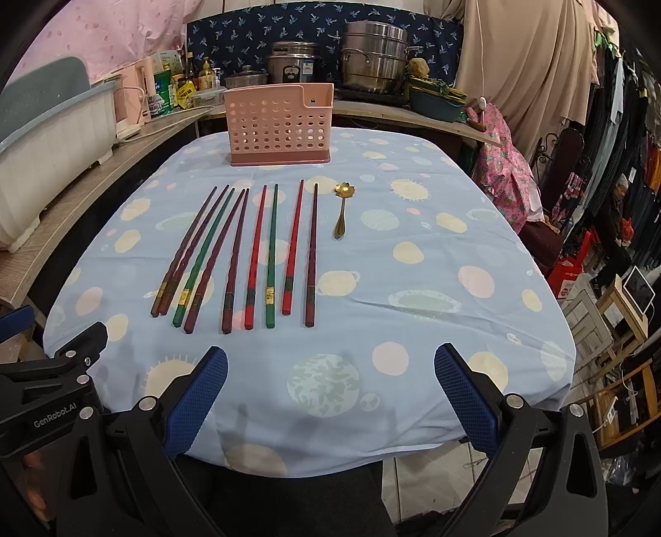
Question: In this picture, how far from the camera is the pink basket at (279, 124)?
A) 25.3 inches
B) 14.6 inches
C) 8.4 inches
D) 4.8 inches
Answer: B)

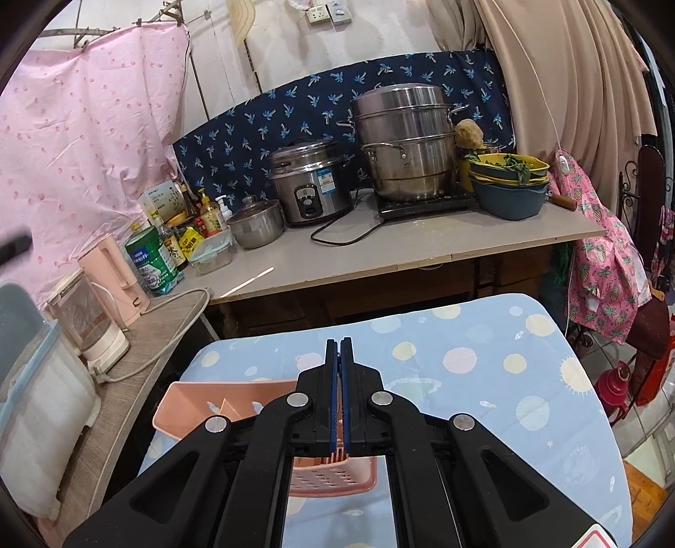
Question: In this picture, how far from the camera is the rice cooker at (308, 190)?
A) 29.4 inches
B) 51.8 inches
Answer: A)

